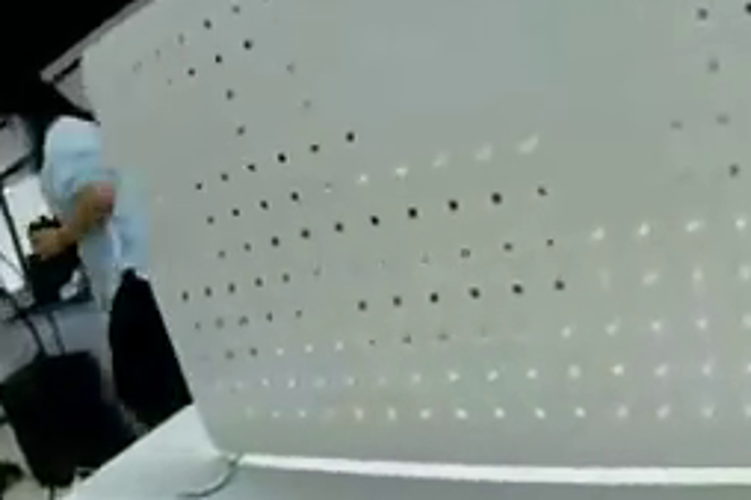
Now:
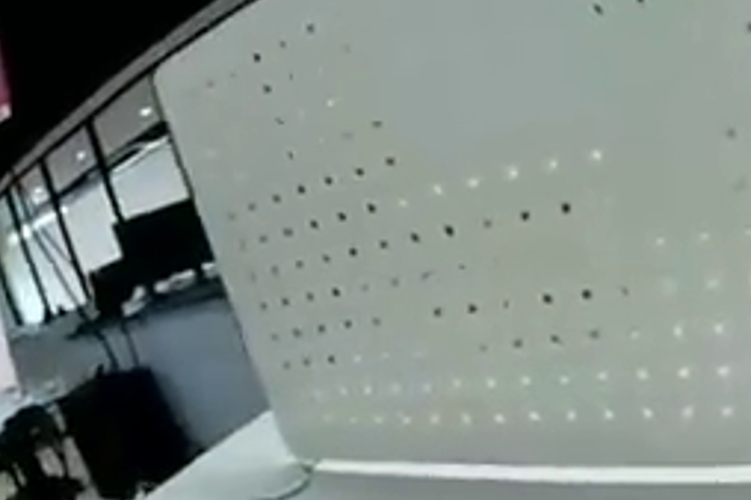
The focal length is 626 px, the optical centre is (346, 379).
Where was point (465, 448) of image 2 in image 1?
[391, 444]
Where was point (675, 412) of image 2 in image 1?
[609, 411]
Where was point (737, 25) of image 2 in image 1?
[687, 11]
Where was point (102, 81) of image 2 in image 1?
[48, 61]
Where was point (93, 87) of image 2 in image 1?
[39, 67]
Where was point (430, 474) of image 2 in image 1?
[355, 470]
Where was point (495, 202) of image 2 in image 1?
[424, 191]
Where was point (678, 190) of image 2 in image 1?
[617, 182]
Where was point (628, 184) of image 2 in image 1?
[564, 174]
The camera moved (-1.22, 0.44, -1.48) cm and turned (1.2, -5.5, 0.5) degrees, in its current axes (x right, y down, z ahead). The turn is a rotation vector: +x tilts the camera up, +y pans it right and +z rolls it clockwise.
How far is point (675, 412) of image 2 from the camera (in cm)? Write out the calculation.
Same point in image 1: (609, 411)
Lens distortion: too large to triangulate
Estimated depth ≈ 33.8 cm
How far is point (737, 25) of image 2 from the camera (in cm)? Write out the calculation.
Same point in image 1: (687, 11)
Lens distortion: too large to triangulate
Estimated depth ≈ 22.6 cm
